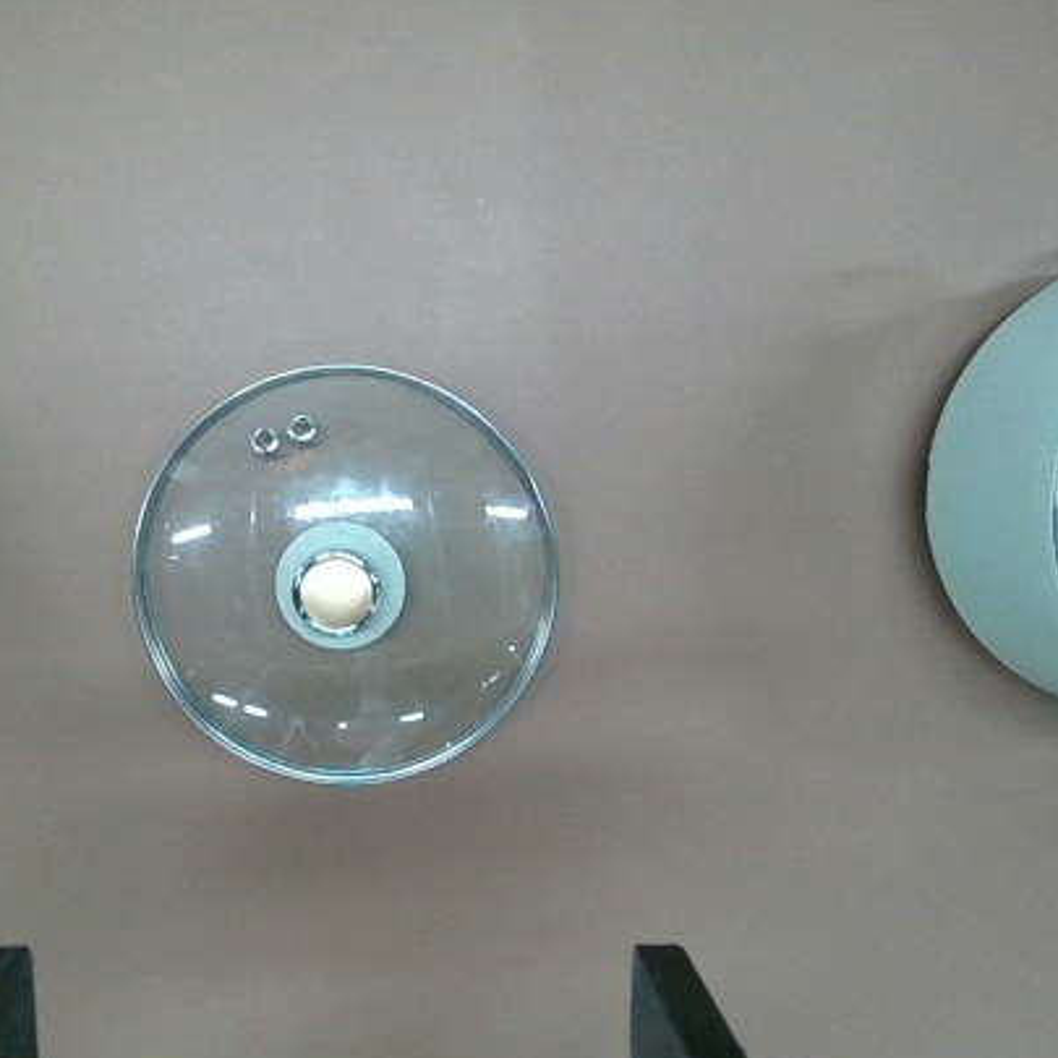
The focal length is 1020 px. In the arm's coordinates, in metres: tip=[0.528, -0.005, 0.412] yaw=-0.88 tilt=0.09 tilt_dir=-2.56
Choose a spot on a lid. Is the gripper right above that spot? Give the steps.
Lid: at (348, 542)
Going straight down, the gripper lands at: (387, 578)
Offset right in the picture ≈ -0.020 m
Offset up in the picture ≈ 0.020 m
Picture right, in the arm's axes = (cos(yaw), sin(yaw)) = (cos(-0.88), sin(-0.88)) = (0.637, -0.771)
Picture up, in the arm's axes = (-sin(yaw), cos(yaw)) = (0.771, 0.637)
Move = offset right · picture right + offset up · picture up = -0.020 · (0.637, -0.771) + 0.020 · (0.771, 0.637) = (0.003, 0.028) m
New position = tip + move = (0.528, -0.005) + (0.003, 0.028) = (0.531, 0.023) m
Distance to move = √(0.003² + 0.028²) = 0.028 m
Lined up (within 0.02 m)? 0.028 ≥ 0.02, so no
